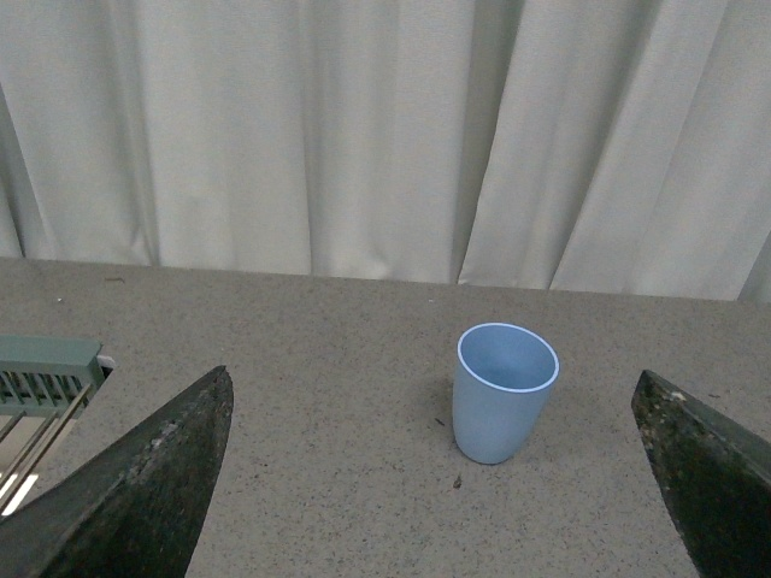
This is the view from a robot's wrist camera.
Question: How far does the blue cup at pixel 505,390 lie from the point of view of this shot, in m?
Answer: 0.337 metres.

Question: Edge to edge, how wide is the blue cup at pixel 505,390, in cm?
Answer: 7.0 centimetres.

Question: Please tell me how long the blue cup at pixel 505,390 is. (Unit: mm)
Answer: 116 millimetres.

